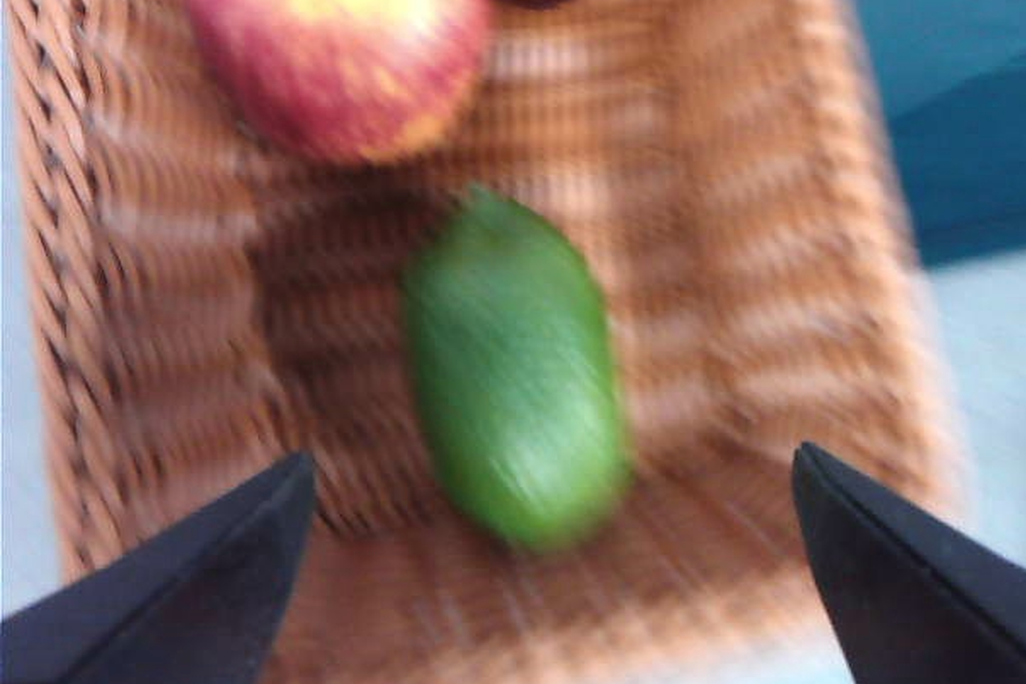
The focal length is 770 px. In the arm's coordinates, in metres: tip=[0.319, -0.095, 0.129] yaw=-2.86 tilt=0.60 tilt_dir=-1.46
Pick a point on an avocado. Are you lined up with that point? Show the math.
Avocado: pixel (510, 377)
Going straight down, the gripper lands at: (536, 468)
Gap right in the image ≈ -0.006 m
Gap up in the image ≈ 0.020 m
Image right, in the arm's axes = (cos(yaw), sin(yaw)) = (cos(-2.86), sin(-2.86)) = (-0.961, -0.278)
Image up, in the arm's axes = (-sin(yaw), cos(yaw)) = (0.278, -0.961)
Move = gap right × image right + gap up × image up = -0.006 × (-0.961, -0.278) + 0.020 × (0.278, -0.961) = (0.011, -0.018) m
Goal = tip + move = (0.319, -0.095) + (0.011, -0.018) = (0.330, -0.113) m
Length of the move = √(0.011² + (-0.018)²) = 0.021 m
Lined up (within 0.02 m)? 0.021 ≥ 0.02, so no
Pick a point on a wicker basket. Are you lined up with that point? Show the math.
Wicker basket: pixel (68, 301)
Going straight down, the gripper lands at: (536, 468)
Gap right in the image ≈ -0.097 m
Gap up in the image ≈ 0.035 m
Image right, in the arm's axes = (cos(yaw), sin(yaw)) = (cos(-2.86), sin(-2.86)) = (-0.961, -0.278)
Image up, in the arm's axes = (-sin(yaw), cos(yaw)) = (0.278, -0.961)
Move = gap right × image right + gap up × image up = -0.097 × (-0.961, -0.278) + 0.035 × (0.278, -0.961) = (0.103, -0.007) m
Goal = tip + move = (0.319, -0.095) + (0.103, -0.007) = (0.422, -0.102) m
Length of the move = √(0.103² + (-0.007)²) = 0.103 m
Lined up (within 0.02 m)? 0.103 ≥ 0.02, so no
